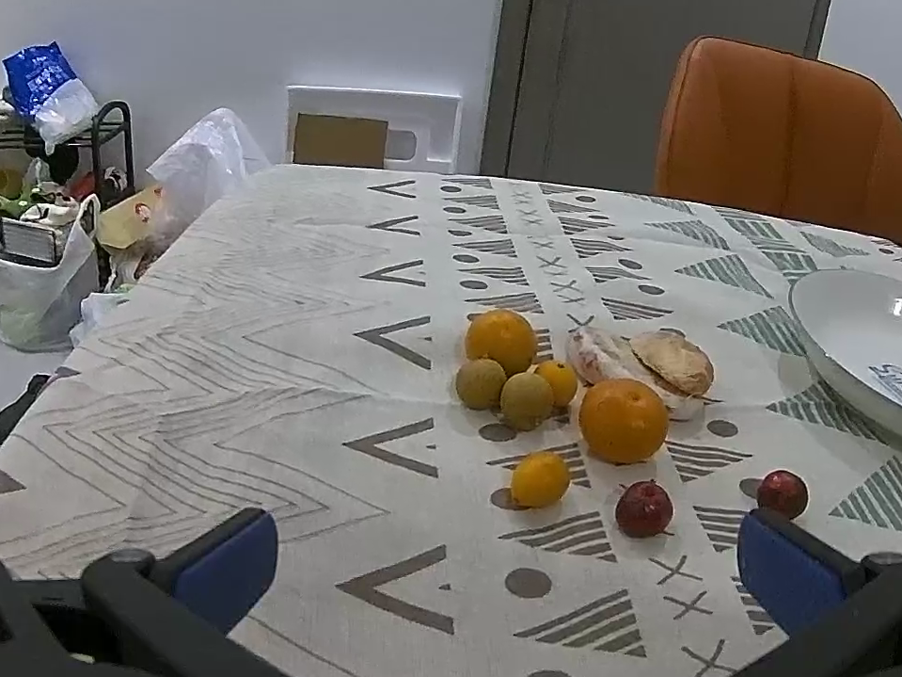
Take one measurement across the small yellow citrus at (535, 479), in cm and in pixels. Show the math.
Physical size ≈ 2.8 cm
Endpoints: (509, 483), (571, 476)
Apparent size = sqrt((571 - 509)^2 + (483 - 476)^2) = 62 px
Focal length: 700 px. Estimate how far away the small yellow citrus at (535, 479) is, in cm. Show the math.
Depth = focal length * physical size / apparent size = 700 * 2.8 / 62 = 31.6 cm
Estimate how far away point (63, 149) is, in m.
1.584
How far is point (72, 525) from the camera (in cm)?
24.7
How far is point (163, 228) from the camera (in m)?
1.647
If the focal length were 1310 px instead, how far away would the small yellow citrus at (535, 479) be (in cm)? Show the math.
Depth = focal length * physical size / apparent size = 1310 * 2.8 / 62 = 59.2 cm
